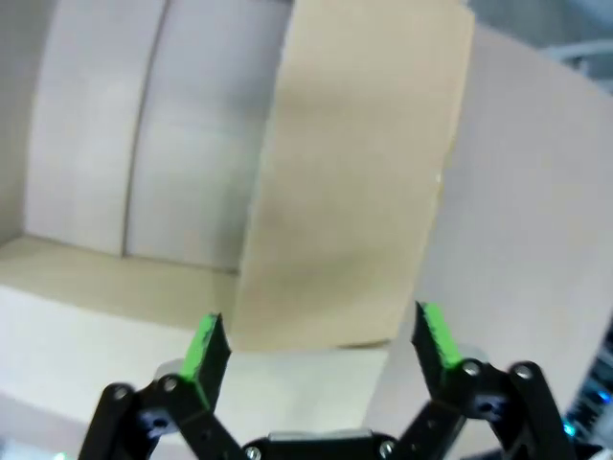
how far away is the spot at pixel (527, 145) from the camera in this shot around 12.7 inches
What distance separates the spot at pixel (298, 265) from the camera? around 8.0 inches
Give the 3D distance separating the spot at pixel (401, 213) and the spot at pixel (527, 145). around 9.4 inches
Range to the spot at pixel (139, 165)? around 10.7 inches
Check: the spot at pixel (102, 347) nearer than 4.4 inches to camera? Return a boolean. false
How far is the spot at pixel (132, 76) from me, looking through this camera? around 9.9 inches
Is the spot at pixel (96, 125) set back farther from the camera than the spot at pixel (401, 213)? Return a boolean. true
